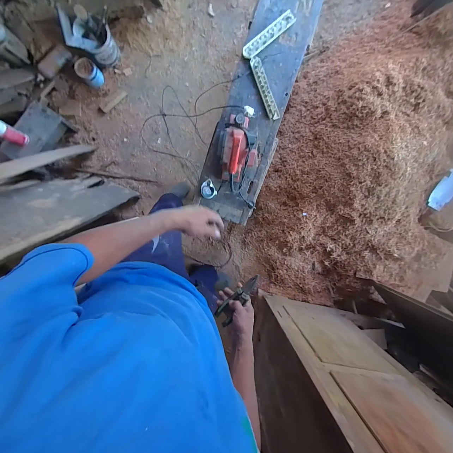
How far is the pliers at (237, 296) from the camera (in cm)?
62.1
